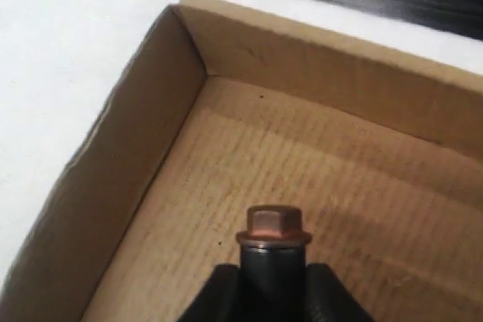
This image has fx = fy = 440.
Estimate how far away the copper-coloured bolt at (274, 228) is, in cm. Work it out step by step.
True size ≈ 1.1 cm
Edge pixels: (274, 205), (274, 247)
Apparent size = 247 - 205 = 42 px
Depth = focal length * true size / apparent size = 440 * 1.1 / 42 = 11.5 cm
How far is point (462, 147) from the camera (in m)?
0.15
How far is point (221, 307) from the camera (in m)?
0.09
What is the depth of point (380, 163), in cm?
16.2
